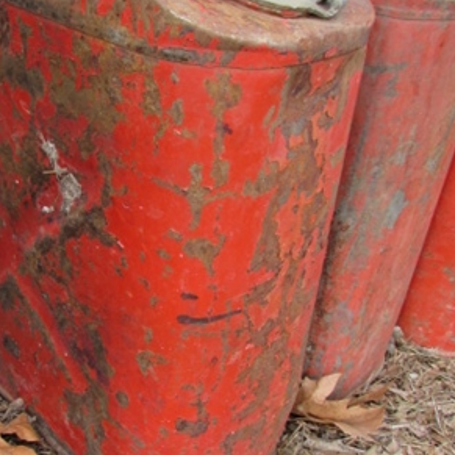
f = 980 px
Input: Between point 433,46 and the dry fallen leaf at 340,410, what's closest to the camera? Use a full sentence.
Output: Comparing point 433,46 with the dry fallen leaf at 340,410, the nearer to the camera is point 433,46.
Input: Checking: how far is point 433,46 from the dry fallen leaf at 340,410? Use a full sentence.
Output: A string stretched from point 433,46 to the dry fallen leaf at 340,410 would measure 311 millimeters.
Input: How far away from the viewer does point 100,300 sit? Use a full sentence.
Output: The estimated depth of point 100,300 from the camera is 639 millimeters.
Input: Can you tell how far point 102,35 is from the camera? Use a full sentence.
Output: Seen from the camera, point 102,35 lies at a depth of 557 millimeters.
